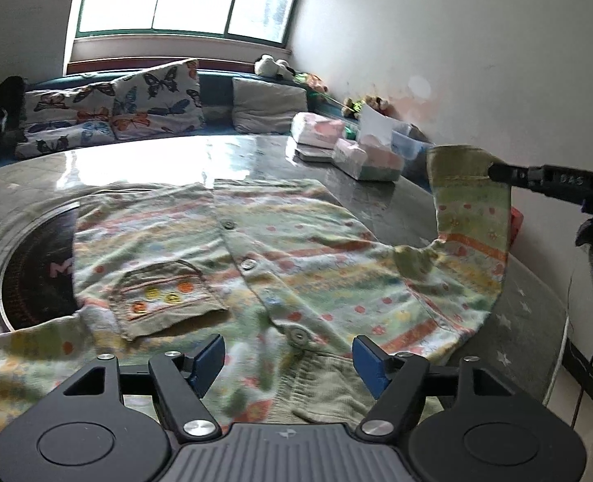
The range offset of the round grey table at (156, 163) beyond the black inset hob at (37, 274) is 0.229 m.
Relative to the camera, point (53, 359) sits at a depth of 0.142 m.
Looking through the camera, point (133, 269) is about 0.231 m away.
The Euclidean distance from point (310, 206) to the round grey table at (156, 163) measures 0.250 m.
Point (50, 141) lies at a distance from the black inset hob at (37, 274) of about 1.485 m.
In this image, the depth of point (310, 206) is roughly 0.398 m.
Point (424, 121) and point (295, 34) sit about 1.761 m from each other.
